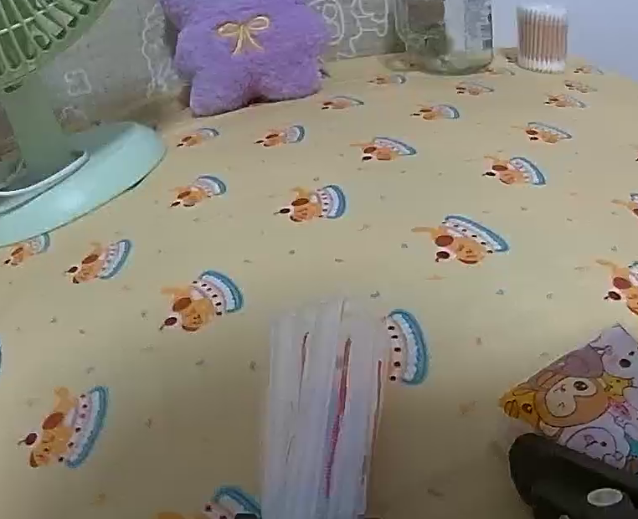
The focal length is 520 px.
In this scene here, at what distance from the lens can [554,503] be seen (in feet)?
0.30

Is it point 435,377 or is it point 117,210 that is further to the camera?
point 117,210

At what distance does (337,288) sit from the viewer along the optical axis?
21.1cm

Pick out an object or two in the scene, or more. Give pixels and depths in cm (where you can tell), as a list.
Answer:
- purple plush toy [245,10]: 41.4 cm
- cotton swab tub [542,37]: 48.2 cm
- glass jar [445,7]
- yellow tablecloth [382,215]: 25.7 cm

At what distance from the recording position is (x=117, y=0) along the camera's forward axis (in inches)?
18.42

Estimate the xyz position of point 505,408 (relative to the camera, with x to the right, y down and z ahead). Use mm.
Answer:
(50, 37, 126)

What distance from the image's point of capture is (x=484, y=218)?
24.5 cm

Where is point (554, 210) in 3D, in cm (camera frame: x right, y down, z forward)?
(12.0, -3.1, 24.8)

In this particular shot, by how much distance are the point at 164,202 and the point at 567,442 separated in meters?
0.27

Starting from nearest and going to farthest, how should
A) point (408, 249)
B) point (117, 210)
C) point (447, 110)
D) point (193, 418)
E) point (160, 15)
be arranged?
point (193, 418), point (408, 249), point (117, 210), point (447, 110), point (160, 15)

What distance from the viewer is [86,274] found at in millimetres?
256

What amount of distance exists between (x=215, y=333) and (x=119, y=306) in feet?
0.19

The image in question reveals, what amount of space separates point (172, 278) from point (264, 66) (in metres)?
0.27

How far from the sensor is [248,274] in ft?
0.75

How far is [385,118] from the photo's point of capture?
380mm

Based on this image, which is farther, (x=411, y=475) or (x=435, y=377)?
(x=435, y=377)

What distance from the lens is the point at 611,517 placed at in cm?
7.1

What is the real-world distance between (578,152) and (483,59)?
0.22 m
